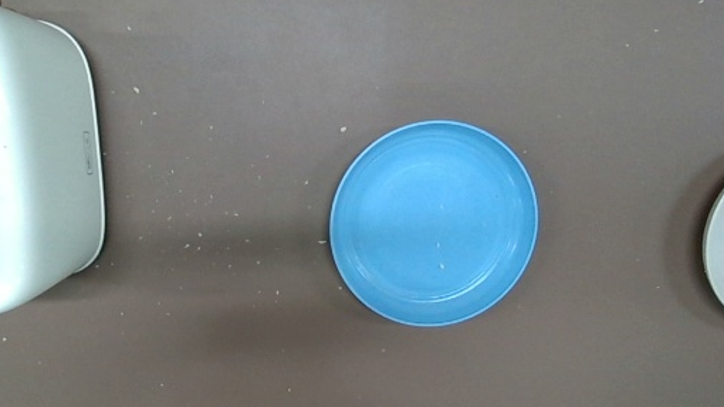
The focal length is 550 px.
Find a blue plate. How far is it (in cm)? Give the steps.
Position in the image: (435, 207)
Edge pixels: (331, 223), (537, 223)
Span in the image = 537 - 331 = 206 px
Physical span: about 19.7 cm
Distance = focal length * physical span / span in the image = 550 * 19.7 / 206 = 52.6 cm
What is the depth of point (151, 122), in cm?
51.6
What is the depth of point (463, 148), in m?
0.516
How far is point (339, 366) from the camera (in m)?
0.571
